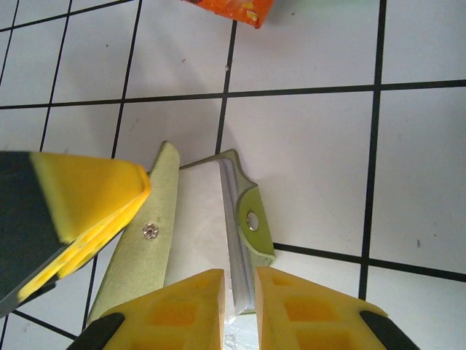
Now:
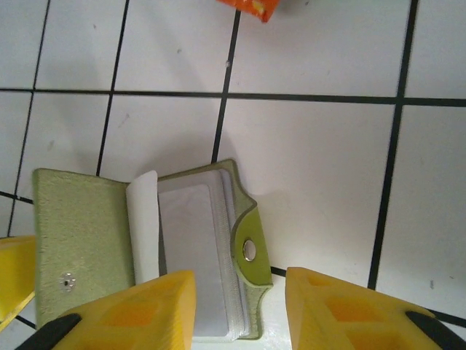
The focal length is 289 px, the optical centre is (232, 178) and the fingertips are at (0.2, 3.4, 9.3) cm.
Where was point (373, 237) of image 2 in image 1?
[364, 206]
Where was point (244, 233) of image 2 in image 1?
[247, 206]
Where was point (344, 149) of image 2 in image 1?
[332, 132]
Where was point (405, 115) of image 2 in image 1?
[383, 99]
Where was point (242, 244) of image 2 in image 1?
[245, 215]
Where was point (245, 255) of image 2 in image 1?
[249, 225]
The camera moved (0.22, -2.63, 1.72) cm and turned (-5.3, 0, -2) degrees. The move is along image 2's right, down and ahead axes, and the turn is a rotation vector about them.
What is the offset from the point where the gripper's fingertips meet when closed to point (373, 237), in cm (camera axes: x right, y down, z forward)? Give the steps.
Same point in image 1: (364, 206)
Lens distortion: small
Corrected for the turn = (364, 206) rotated by (5.3, 0, 2) degrees = (363, 184)
Disparity in y = 184 - 237 = -53 px
Pixels from centre = 184 - 178 = 6 px
Depth = (focal length × move down - pixels from centre × move ahead) / disparity = (289 × (-2.63) - 6 × 1.72) / (-53) = (-760.07 - 10.32) / (-53) = -770.39 / (-53) = 14.5 cm
Right of the camera = (x - centre x) × depth / focal length = (373 - 232) × 14.5 / 289 = 7.1 cm
Down from the camera = (y - centre y) × depth / focal length = (237 - 178) × 14.5 / 289 = 3.0 cm
From the fingertips = (right, down, depth) - fingertips = (7.1, 3.0, 14.5) - (0.2, 3.4, 9.3) = (6.9, -0.4, 5.2) cm
Between the fingers? no
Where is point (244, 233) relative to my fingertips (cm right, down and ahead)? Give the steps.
Same point in image 1: (247, 206)
Lens distortion: small
Corrected for the turn = (247, 206) rotated by (5.3, 0, 2) degrees = (246, 180)
Disparity in y = 180 - 233 = -53 px
Pixels from centre = 180 - 178 = 2 px
Depth = (focal length × move down - pixels from centre × move ahead) / disparity = (289 × (-2.63) - 2 × 1.72) / (-53) = (-760.07 - 3.44) / (-53) = -763.51 / (-53) = 14.4 cm
Right of the camera = (x - centre x) × depth / focal length = (244 - 232) × 14.4 / 289 = 0.6 cm
Down from the camera = (y - centre y) × depth / focal length = (233 - 178) × 14.4 / 289 = 2.7 cm
From the fingertips = (right, down, depth) - fingertips = (0.6, 2.7, 14.4) - (0.2, 3.4, 9.3) = (0.4, -0.7, 5.1) cm
Between the fingers? no
